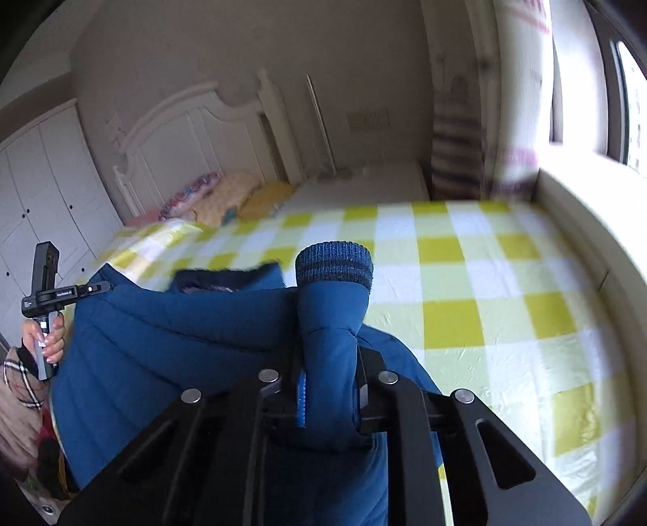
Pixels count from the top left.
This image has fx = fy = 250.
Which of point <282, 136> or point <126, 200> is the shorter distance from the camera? Point <282, 136>
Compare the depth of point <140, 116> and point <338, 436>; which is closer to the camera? Point <338, 436>
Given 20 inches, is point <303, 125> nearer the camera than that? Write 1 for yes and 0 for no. 0
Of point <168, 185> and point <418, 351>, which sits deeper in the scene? Point <168, 185>
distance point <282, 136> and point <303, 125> About 4.2 inches
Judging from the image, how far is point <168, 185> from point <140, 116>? About 21.5 inches
